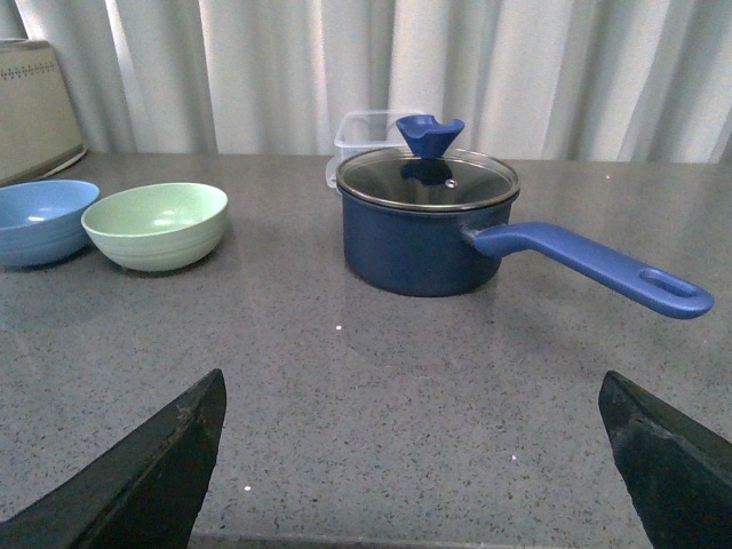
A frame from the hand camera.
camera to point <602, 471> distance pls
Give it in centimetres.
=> about 26.0 centimetres
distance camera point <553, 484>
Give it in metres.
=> about 0.252 metres
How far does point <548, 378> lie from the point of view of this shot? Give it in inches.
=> about 12.8 inches
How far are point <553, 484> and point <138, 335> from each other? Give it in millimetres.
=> about 319 millimetres
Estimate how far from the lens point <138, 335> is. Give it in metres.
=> about 0.369 metres
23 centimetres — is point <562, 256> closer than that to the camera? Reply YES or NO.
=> NO
